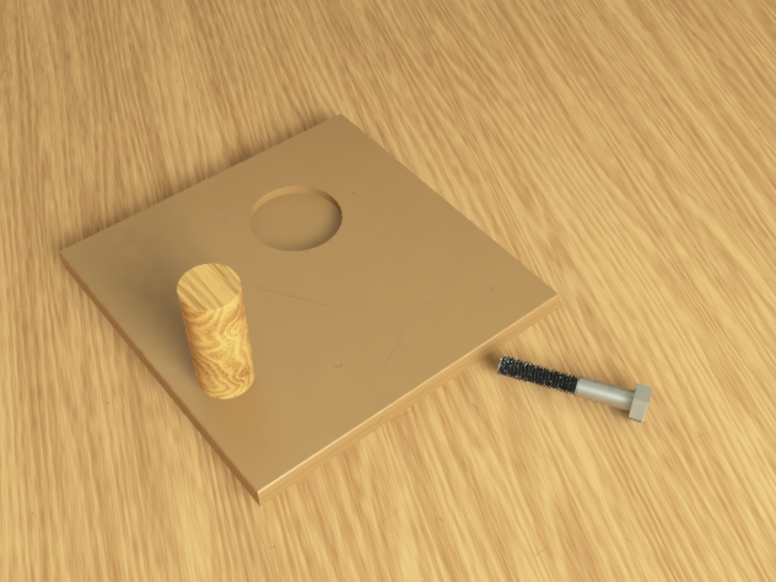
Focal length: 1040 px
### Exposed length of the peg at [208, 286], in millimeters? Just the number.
48

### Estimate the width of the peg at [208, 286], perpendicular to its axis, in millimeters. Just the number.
20

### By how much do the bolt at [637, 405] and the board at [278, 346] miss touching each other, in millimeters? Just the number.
7

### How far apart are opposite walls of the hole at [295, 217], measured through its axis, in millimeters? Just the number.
38

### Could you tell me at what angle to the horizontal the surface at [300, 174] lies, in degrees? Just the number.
0

